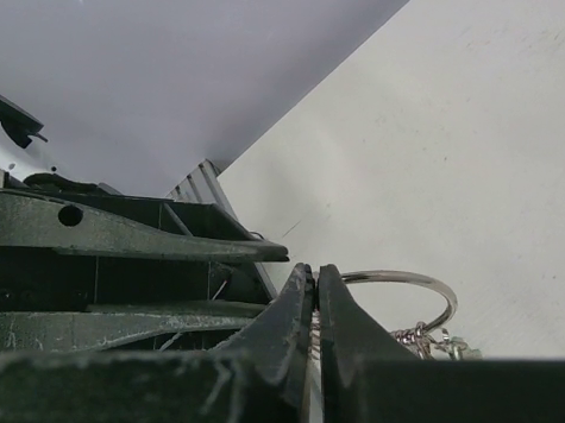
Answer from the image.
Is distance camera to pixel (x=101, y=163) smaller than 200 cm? Yes.
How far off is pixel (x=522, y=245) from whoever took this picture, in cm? ~45.0 cm.
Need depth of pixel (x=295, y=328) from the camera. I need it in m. ~0.092 m.
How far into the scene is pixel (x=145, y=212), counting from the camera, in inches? ~8.3 in.
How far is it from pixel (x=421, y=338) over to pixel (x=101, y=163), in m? ~0.583 m.
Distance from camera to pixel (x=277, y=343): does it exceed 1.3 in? Yes.
